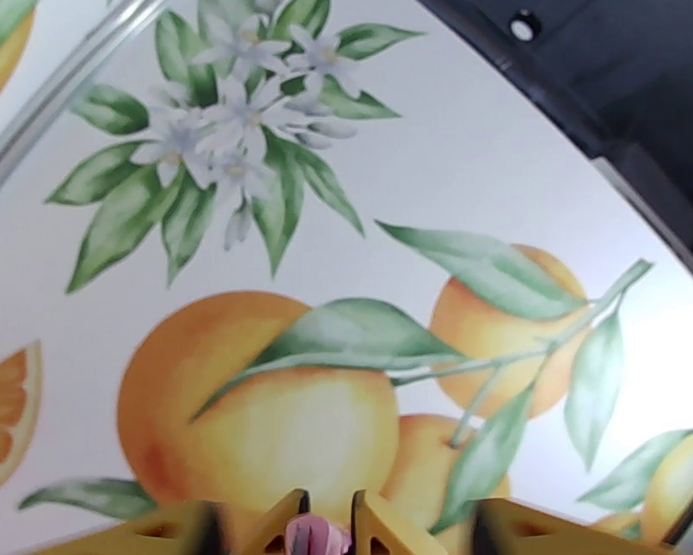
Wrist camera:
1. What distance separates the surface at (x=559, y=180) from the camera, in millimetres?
671 millimetres.
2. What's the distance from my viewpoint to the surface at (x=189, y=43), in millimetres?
610 millimetres.
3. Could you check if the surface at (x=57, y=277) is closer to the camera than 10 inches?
No.
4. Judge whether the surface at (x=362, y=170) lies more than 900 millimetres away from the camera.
No.
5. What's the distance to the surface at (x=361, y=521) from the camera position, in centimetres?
13.3 centimetres.
